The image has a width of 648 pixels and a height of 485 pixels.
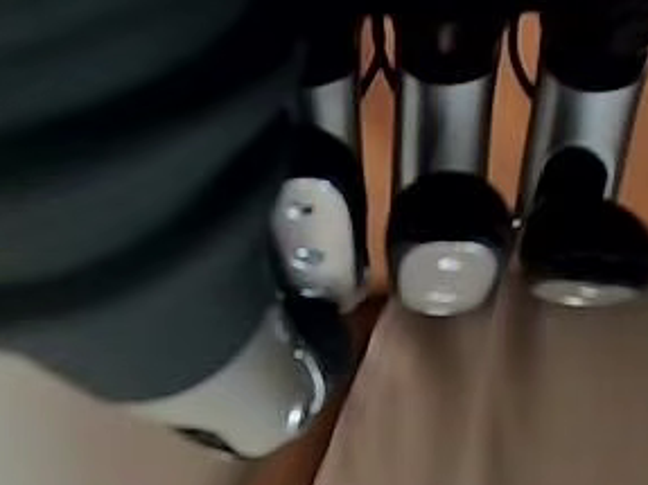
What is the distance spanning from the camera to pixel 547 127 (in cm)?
11.6

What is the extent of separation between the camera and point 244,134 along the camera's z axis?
0.068 m

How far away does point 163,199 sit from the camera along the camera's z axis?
0.214ft

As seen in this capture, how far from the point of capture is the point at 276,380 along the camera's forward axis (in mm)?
99

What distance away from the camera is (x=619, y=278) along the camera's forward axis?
113 mm

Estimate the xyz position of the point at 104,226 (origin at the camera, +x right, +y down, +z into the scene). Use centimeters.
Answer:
(-2.0, -0.1, 6.4)

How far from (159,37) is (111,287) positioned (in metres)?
0.027

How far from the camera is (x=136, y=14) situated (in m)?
0.054

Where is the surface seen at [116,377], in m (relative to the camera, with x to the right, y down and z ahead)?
(-0.025, 0.017, 0.083)

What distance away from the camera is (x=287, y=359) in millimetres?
100

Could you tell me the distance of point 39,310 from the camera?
0.231ft

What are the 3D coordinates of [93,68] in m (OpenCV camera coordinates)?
(-0.018, -0.014, 0.056)

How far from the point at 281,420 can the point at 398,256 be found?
0.033m

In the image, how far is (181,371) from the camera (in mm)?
85
